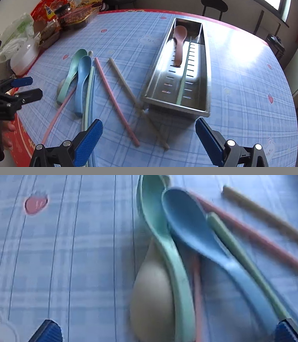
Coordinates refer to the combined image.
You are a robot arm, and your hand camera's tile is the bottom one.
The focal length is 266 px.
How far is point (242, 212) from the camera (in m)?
0.25
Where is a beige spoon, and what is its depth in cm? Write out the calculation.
Location: (151, 305)
Endpoints: (131, 293), (172, 293)
Span in the image = 172 - 131 = 41 px
True span: about 2.9 cm
Distance from the camera = focal length * true span / span in the image = 266 * 2.9 / 41 = 18.8 cm
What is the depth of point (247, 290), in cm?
18.6
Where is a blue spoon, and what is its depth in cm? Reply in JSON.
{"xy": [195, 232], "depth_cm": 21.8}
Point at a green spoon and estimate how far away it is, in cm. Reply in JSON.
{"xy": [164, 240], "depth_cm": 19.7}
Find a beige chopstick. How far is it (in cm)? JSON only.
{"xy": [277, 223], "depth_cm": 24.5}
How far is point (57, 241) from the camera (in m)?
0.21
